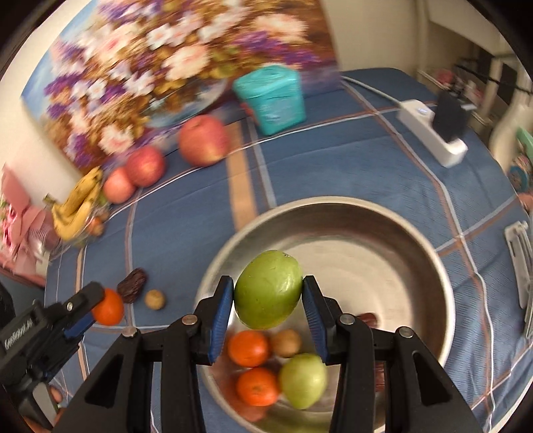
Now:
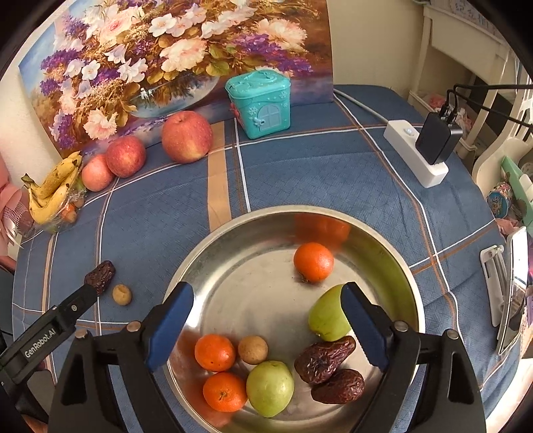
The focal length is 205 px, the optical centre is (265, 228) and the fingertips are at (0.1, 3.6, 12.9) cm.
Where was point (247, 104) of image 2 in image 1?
[258, 102]
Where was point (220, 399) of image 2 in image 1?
[253, 394]
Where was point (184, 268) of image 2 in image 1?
[214, 269]
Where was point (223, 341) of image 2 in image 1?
[257, 337]
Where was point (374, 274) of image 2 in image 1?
[402, 260]
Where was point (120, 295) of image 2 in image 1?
[153, 300]
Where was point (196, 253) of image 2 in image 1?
[225, 253]
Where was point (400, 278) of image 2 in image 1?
[426, 262]
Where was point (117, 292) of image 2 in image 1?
[150, 298]
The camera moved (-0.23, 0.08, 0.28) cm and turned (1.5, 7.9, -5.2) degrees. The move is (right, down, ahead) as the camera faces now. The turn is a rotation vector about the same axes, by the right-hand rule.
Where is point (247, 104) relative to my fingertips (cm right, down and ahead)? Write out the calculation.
Match in image 1: (258, 102)
Lens distortion: too large to triangulate
Depth by eye ≈ 22.8 cm
Right of the camera ≈ -2.4 cm
Down from the camera ≈ -16.0 cm
Offset = (right, down, depth) - fingertips = (-2.4, -16.0, 22.8) - (0.1, 3.6, 12.9) = (-2.5, -19.6, 9.9) cm
Is that point where the fingertips would close? no
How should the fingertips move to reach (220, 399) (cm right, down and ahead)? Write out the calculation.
Match in image 1: (253, 394)
Lens distortion: too large to triangulate
Depth by eye ≈ 11.9 cm
Right of the camera ≈ -3.7 cm
Down from the camera ≈ 13.8 cm
Offset = (right, down, depth) - fingertips = (-3.7, 13.8, 11.9) - (0.1, 3.6, 12.9) = (-3.8, 10.2, -1.0) cm
Is that point where the fingertips would close? no
